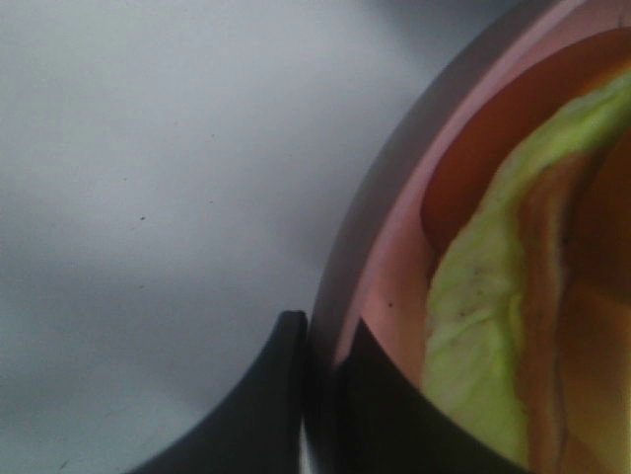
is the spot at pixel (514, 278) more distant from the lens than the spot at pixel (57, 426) No.
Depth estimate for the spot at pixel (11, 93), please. 182 millimeters or so.
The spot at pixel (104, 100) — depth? The spot at pixel (104, 100) sits about 197 millimeters away.
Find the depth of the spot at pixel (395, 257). It's about 107 millimeters away.
